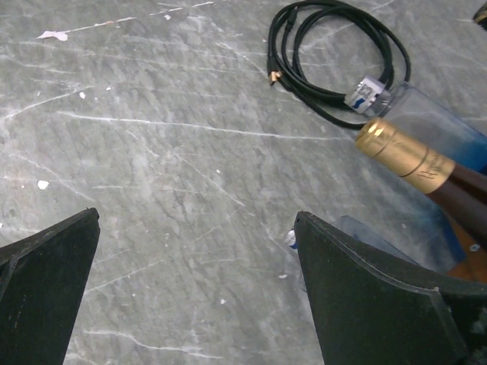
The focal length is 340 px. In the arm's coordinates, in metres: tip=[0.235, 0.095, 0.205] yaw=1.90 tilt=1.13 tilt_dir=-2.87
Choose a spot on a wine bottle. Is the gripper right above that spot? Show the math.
Wine bottle: pixel (485, 204)
Where the gripper would land: (180, 245)
Gap right in the image ≈ 0.204 m
Gap up in the image ≈ 0.021 m
Image right, in the arm's axes = (cos(yaw), sin(yaw)) = (cos(1.90), sin(1.90)) = (-0.323, 0.946)
Image up, in the arm's axes = (-sin(yaw), cos(yaw)) = (-0.946, -0.323)
Move = gap right × image right + gap up × image up = 0.204 × (-0.323, 0.946) + 0.021 × (-0.946, -0.323) = (-0.086, 0.186) m
Goal = tip + move = (0.235, 0.095) + (-0.086, 0.186) = (0.149, 0.281) m
Length of the move = √((-0.086)² + 0.186²) = 0.205 m
Lined up (within 0.02 m)? 0.205 ≥ 0.02, so no
